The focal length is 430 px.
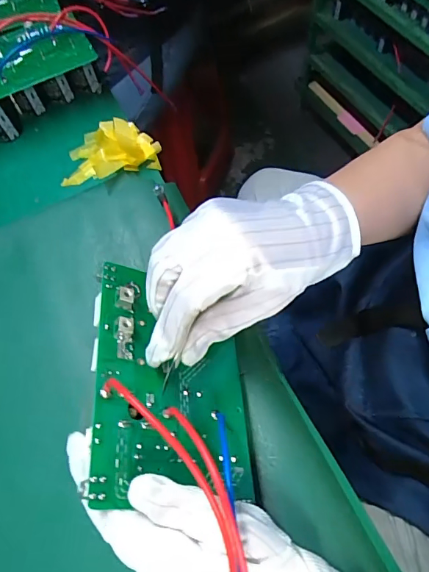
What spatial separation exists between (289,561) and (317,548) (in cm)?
7.4

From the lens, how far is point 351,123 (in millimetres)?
1234

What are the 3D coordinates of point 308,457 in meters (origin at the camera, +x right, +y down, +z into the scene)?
(0.072, 0.131, 0.324)

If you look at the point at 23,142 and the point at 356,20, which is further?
the point at 356,20

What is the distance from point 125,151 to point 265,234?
26.1 cm

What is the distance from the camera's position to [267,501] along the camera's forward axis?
1.004ft

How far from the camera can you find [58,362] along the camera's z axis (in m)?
0.377

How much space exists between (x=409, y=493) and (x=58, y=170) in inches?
19.02

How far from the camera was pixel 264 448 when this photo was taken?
32.5 cm

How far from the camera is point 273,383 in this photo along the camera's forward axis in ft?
1.143

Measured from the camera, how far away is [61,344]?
1.251ft

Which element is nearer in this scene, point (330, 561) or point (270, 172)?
point (330, 561)

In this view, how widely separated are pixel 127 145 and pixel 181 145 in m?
0.630

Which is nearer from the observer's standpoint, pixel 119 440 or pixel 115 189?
pixel 119 440

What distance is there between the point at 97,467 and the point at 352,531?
0.190 metres

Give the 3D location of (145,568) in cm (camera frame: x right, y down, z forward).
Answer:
(-3.8, 15.4, 23.1)

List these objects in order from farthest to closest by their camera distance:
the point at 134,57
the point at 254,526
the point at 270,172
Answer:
the point at 134,57 > the point at 270,172 > the point at 254,526

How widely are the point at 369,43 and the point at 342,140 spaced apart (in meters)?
0.254

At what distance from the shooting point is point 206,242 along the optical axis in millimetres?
245

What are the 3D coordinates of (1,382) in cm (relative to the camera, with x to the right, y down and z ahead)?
(-18.6, 8.4, 37.0)

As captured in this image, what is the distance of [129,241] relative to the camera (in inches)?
16.56

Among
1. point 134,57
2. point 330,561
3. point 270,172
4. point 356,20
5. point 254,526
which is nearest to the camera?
point 254,526

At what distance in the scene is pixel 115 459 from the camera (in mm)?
238
